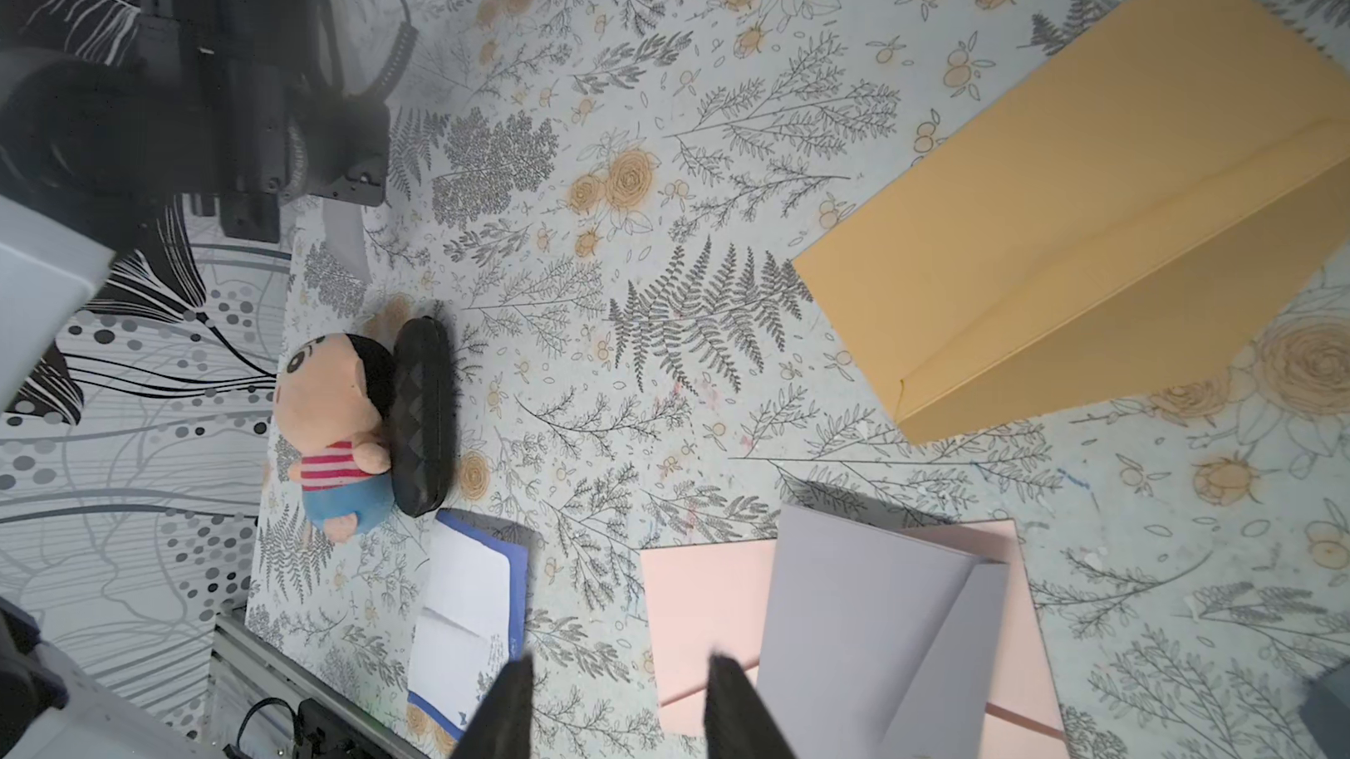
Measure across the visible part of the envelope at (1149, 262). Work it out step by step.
Physical size ~ 15.8 cm
Endpoints: (1013, 89), (1228, 363)
Size in the image = sqrt((1228 - 1013)**2 + (363 - 89)**2) = 348 px
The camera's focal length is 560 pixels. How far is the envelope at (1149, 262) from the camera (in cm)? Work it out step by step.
Distance from the camera = focal length * physical size / size in the image = 560 * 15.8 / 348 = 25.4 cm
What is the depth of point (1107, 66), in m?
0.274
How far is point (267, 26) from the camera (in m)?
0.271
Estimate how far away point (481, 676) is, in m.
0.460
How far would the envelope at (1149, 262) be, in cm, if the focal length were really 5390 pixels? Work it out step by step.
Distance from the camera = focal length * physical size / size in the image = 5390 * 15.8 / 348 = 244.7 cm
